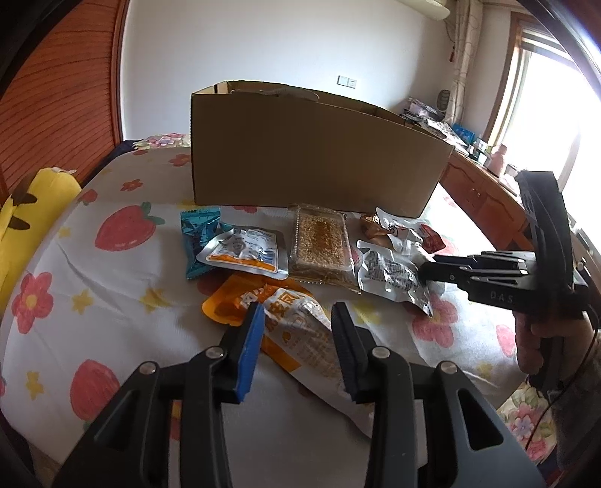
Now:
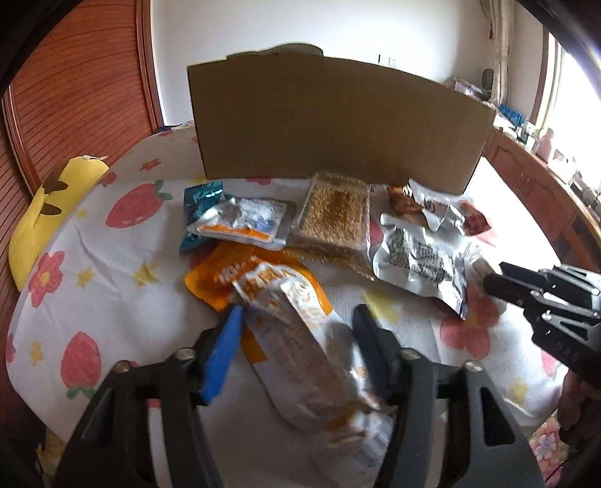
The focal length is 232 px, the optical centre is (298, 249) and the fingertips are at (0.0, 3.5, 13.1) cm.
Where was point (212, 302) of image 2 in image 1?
[237, 324]
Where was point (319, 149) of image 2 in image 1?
[300, 183]
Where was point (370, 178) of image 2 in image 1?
[341, 205]
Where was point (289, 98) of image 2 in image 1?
[281, 136]
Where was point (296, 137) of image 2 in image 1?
[282, 172]
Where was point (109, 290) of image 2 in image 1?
[114, 314]
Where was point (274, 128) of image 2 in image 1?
[264, 162]
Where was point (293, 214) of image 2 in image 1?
[283, 243]
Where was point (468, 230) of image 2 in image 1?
[427, 249]
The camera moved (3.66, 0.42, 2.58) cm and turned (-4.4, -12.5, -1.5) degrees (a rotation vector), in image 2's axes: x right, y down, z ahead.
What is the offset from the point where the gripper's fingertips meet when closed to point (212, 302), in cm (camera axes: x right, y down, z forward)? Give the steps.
Match in image 1: (237, 324)
Lens distortion: small
With the camera's turn undone = (237, 324) rotated by (4.4, 12.5, 1.5) degrees = (288, 302)
Parallax in x = 288 - 212 = 76 px
Pixels from centre = 288 - 298 = -10 px
Depth = (focal length × move right - pixels from centre × move ahead) / parallax = (232 × 3.66 - (-10) × 2.58) / 76 = (849.12 - (-25.8)) / 76 = 874.92 / 76 = 11.5 cm
Right of the camera ≈ -4.6 cm
Down from the camera ≈ 2.8 cm
From the fingertips = (right, down, depth) - fingertips = (-4.6, 2.8, 11.5) - (0.0, 3.5, 13.1) = (-4.6, -0.7, -1.6) cm
Would closing now pinch that exact spot? maybe
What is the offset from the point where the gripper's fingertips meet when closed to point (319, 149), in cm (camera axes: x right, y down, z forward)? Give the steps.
Match in image 1: (300, 183)
Lens distortion: small
With the camera's turn undone = (300, 183) rotated by (4.4, 12.5, 1.5) degrees = (354, 162)
Parallax in x = 354 - 319 = 35 px
Pixels from centre = 354 - 298 = 56 px
Depth = (focal length × move right - pixels from centre × move ahead) / parallax = (232 × 3.66 - 56 × 2.58) / 35 = (849.12 - 144.48) / 35 = 704.64 / 35 = 20.1 cm
Right of the camera ≈ 1.9 cm
Down from the camera ≈ -9.3 cm
From the fingertips = (right, down, depth) - fingertips = (1.9, -9.3, 20.1) - (0.0, 3.5, 13.1) = (1.9, -12.8, 7.0) cm
Would closing now pinch that exact spot? no
